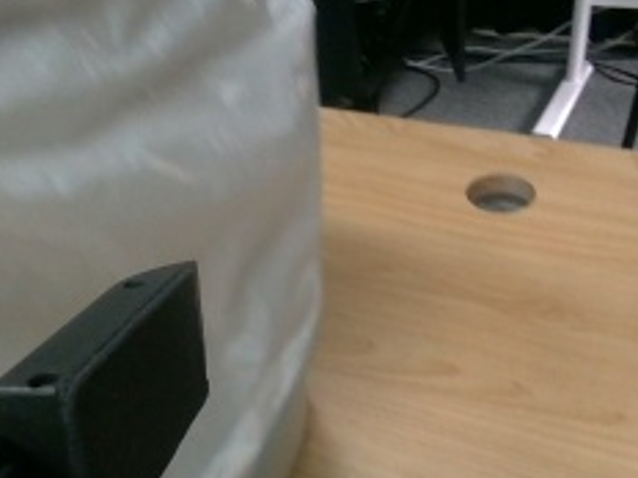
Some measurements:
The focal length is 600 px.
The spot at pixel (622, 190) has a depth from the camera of 40.4 centimeters.
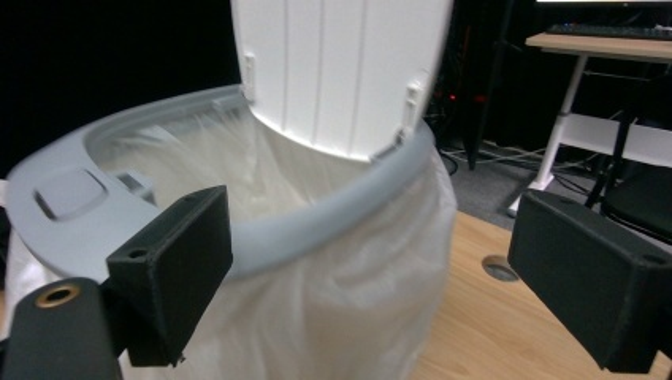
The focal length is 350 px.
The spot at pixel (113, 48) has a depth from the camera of 79.5 centimeters.
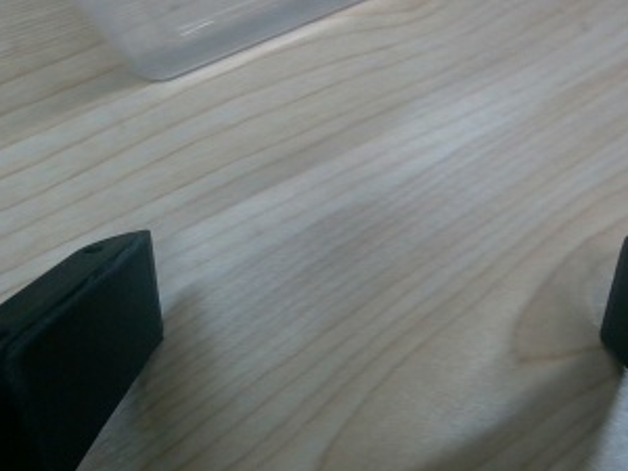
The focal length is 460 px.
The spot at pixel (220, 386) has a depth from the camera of 9.4 centimeters.
